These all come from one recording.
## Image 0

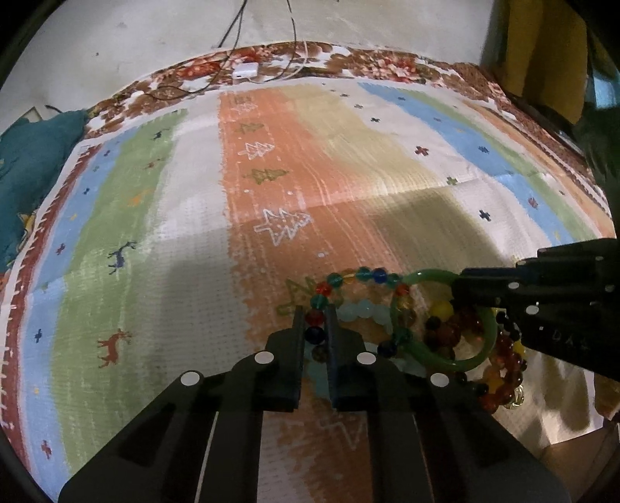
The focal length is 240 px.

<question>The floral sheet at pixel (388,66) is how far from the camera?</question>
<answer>57.1cm</answer>
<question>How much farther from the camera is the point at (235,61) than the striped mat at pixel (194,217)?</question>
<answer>35.8cm</answer>
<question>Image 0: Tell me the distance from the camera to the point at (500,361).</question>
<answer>11.0cm</answer>
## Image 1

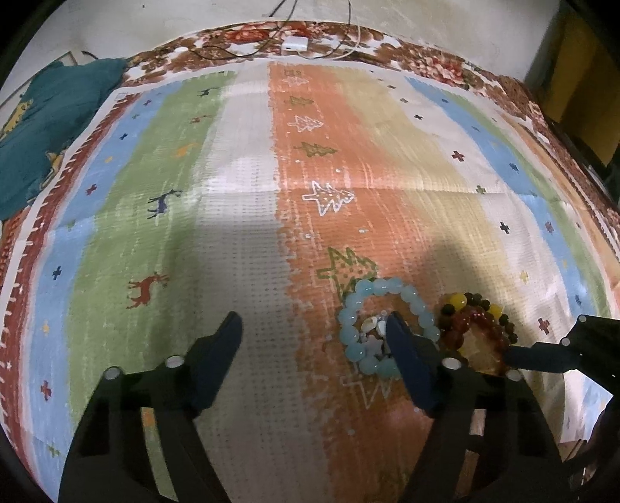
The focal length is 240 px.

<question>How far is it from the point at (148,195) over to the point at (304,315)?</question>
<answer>17.8cm</answer>
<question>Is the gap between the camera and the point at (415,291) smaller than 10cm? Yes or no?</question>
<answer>No</answer>
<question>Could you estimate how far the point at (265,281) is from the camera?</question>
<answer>14.8cm</answer>
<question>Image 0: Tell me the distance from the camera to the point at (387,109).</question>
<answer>35.1cm</answer>
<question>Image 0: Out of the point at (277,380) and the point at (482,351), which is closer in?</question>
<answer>The point at (277,380)</answer>
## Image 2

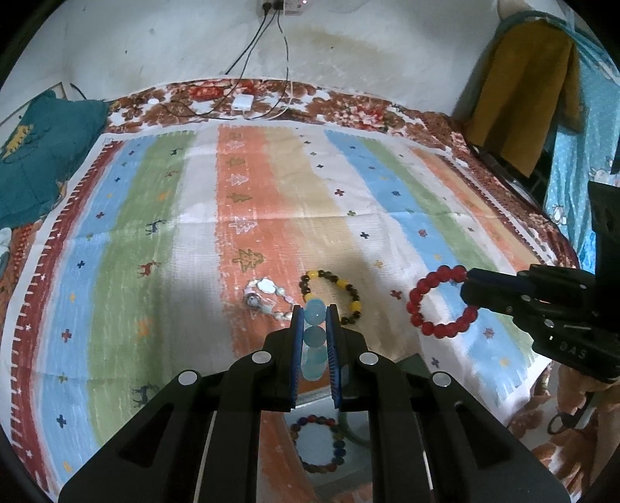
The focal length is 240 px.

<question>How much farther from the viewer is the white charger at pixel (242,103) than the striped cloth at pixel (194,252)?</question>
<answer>39.2cm</answer>
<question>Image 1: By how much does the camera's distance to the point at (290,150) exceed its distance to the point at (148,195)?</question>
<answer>4.3cm</answer>
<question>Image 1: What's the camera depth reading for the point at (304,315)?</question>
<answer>13.9cm</answer>
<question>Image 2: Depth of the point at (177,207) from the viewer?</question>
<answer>33.9cm</answer>
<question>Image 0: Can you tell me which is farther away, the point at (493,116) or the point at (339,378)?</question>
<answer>The point at (493,116)</answer>
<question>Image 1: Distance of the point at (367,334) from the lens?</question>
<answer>13.6cm</answer>
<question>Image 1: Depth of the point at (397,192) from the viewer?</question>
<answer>20.3cm</answer>
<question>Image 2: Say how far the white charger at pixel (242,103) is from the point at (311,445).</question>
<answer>91.8cm</answer>
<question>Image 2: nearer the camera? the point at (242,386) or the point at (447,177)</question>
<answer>The point at (242,386)</answer>
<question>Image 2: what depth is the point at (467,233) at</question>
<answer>48.8cm</answer>
